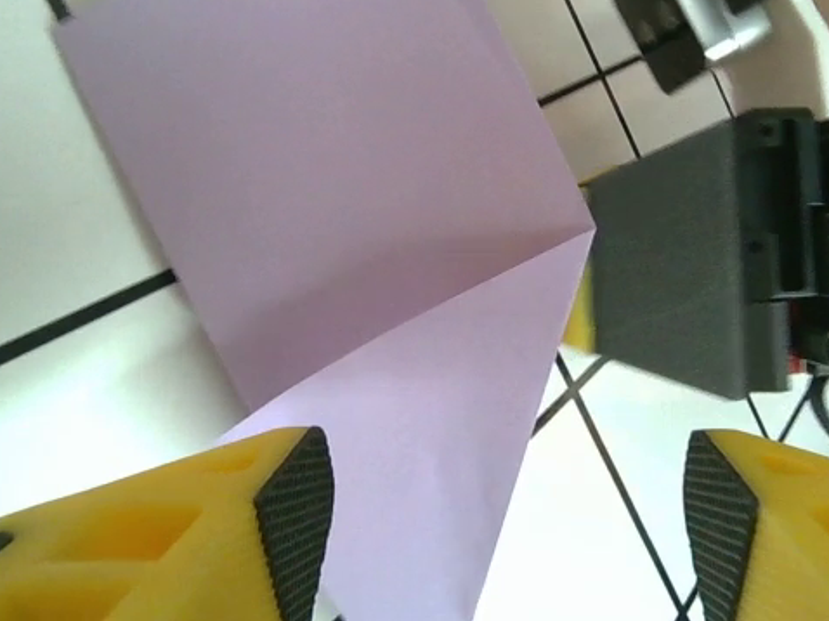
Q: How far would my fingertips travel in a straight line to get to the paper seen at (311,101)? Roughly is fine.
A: 10 cm, roughly.
